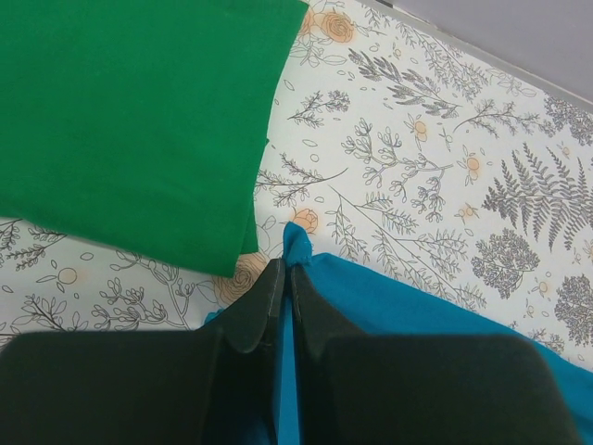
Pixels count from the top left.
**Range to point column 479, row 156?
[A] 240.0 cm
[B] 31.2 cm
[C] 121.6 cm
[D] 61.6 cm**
B

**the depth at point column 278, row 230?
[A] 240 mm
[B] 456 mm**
A

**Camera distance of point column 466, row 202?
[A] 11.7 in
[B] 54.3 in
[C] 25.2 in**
A

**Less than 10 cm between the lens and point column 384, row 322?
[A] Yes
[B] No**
B

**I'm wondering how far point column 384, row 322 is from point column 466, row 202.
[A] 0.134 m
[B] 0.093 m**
A

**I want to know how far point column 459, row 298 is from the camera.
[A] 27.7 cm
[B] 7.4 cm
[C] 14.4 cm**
A

